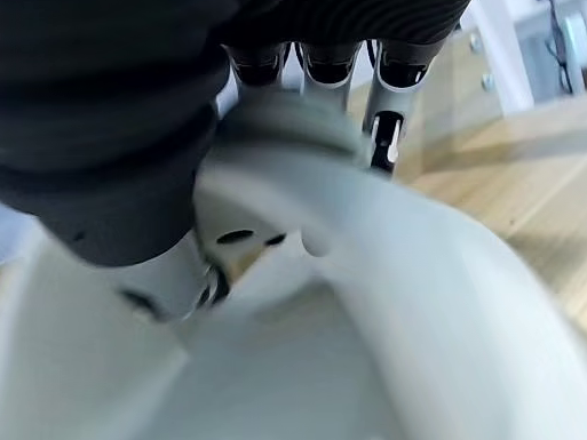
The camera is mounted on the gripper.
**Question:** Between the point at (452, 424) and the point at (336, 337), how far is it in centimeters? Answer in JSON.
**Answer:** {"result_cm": 7}

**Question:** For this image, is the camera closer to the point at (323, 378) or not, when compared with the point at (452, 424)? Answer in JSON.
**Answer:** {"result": false}

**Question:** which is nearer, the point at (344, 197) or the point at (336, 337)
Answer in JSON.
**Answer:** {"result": "point at (344, 197)"}

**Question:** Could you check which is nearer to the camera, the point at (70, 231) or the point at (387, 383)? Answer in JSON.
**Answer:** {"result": "point at (70, 231)"}

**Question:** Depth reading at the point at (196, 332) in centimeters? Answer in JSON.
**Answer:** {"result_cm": 17}

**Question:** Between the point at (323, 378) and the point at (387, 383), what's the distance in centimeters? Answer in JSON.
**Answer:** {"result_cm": 4}

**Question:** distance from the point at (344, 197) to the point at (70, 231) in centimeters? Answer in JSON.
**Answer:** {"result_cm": 6}

